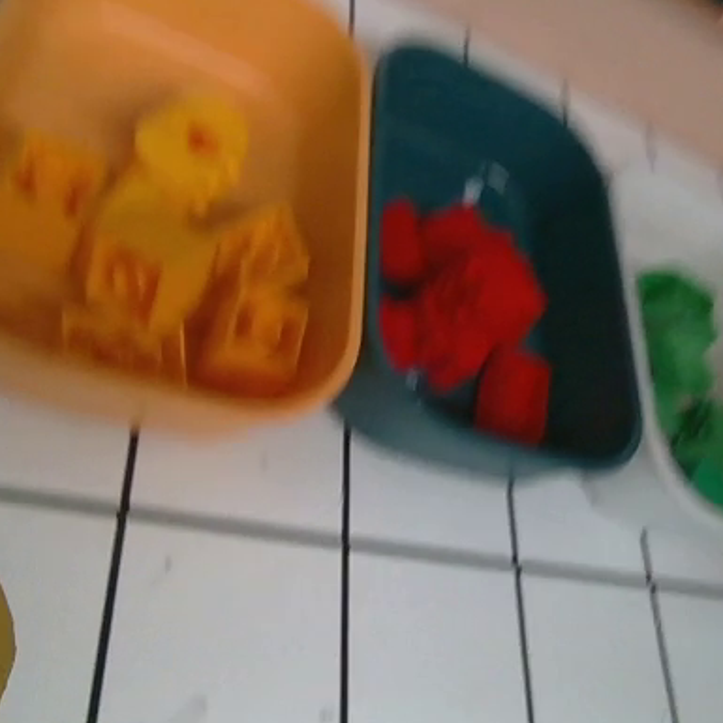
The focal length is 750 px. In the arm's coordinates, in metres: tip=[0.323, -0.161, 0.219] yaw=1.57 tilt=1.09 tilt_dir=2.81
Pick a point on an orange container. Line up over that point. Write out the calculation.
Orange container: pixel (126, 40)
Where the gripper would land: (43, 711)
Gap right in the image ≈ -0.026 m, after correcting for the viewing angle (in raw pixels, the point is right of the landing spot)
Gap up in the image ≈ 0.311 m
Image right, in the arm's axes = (cos(yaw), sin(yaw)) = (cos(1.57), sin(1.57)) = (0.001, 1.000)
Image up, in the arm's axes = (-sin(yaw), cos(yaw)) = (-1.000, 0.001)
Move = gap right * image right + gap up * image up = -0.026 * (0.001, 1.000) + 0.311 * (-1.000, 0.001) = (-0.311, -0.026) m
Goal = tip + move = (0.323, -0.161) + (-0.311, -0.026) = (0.012, -0.187) m
Length of the move = sqrt((-0.311)^2 + (-0.026)^2) = 0.312 m
Already lined up (within 0.02 m)? 0.312 >= 0.02, so no
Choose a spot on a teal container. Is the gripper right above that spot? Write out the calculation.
Teal container: pixel (491, 113)
Where the gripper would land: (43, 711)
Gap right in the image ≈ 0.184 m
Gap up in the image ≈ 0.337 m
Image right, in the arm's axes = (cos(yaw), sin(yaw)) = (cos(1.57), sin(1.57)) = (0.001, 1.000)
Image up, in the arm's axes = (-sin(yaw), cos(yaw)) = (-1.000, 0.001)
Move = gap right * image right + gap up * image up = 0.184 * (0.001, 1.000) + 0.337 * (-1.000, 0.001) = (-0.337, 0.184) m
Goal = tip + move = (0.323, -0.161) + (-0.337, 0.184) = (-0.014, 0.023) m
Length of the move = sqrt((-0.337)^2 + 0.184^2) = 0.384 m
Lined up (within 0.02 m)? 0.384 >= 0.02, so no
